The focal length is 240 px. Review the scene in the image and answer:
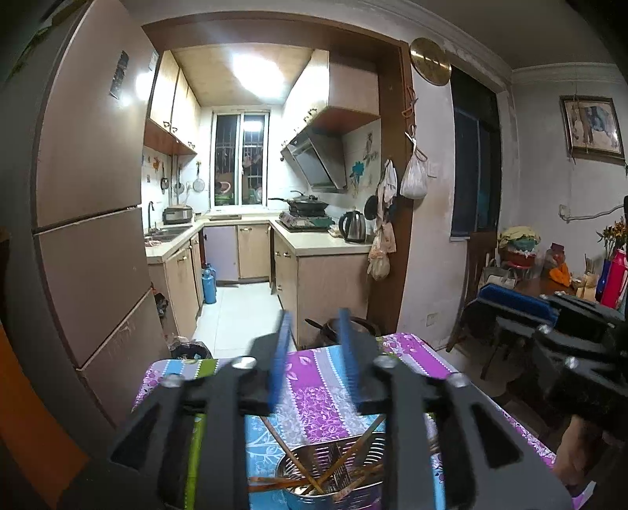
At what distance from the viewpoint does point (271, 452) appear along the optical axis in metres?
0.309

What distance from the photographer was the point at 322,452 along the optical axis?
0.227 metres

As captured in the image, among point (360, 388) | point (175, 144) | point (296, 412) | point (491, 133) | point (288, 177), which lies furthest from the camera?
point (288, 177)

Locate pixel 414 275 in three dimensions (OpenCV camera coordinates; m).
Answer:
(0.592, 0.091, 1.347)

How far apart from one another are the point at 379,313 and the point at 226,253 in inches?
74.68

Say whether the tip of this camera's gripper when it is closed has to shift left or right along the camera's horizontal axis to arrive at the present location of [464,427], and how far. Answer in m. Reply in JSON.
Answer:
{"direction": "right", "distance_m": 0.038}

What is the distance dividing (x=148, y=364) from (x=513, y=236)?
94.78 inches

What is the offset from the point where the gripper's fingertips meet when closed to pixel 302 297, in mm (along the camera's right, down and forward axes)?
(-78, 199, 1375)

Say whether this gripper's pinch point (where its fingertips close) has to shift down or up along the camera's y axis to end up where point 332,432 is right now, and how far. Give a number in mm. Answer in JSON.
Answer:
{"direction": "down", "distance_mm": 279}

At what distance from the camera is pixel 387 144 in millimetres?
1291

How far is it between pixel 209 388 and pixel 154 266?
1.441 metres

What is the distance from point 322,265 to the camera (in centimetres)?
147.4

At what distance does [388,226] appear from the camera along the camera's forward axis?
1.324 metres

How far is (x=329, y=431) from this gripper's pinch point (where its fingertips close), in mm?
362

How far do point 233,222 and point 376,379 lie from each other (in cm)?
278.9

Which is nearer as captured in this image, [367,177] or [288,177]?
[367,177]

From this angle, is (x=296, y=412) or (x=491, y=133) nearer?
(x=296, y=412)

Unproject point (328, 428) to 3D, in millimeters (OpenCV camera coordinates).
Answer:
(25, 311, 367)

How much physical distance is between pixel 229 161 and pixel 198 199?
0.662 m

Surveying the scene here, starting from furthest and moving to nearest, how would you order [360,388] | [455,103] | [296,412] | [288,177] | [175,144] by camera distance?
[288,177], [175,144], [455,103], [296,412], [360,388]

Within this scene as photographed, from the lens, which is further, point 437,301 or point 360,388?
point 437,301

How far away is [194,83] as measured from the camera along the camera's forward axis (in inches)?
68.48

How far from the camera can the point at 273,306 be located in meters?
2.373

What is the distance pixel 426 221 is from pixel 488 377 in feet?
3.993

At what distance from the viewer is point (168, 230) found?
202.9 centimetres

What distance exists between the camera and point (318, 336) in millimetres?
1559

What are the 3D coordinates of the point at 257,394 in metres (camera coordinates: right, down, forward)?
(-0.018, 0.042, 0.066)
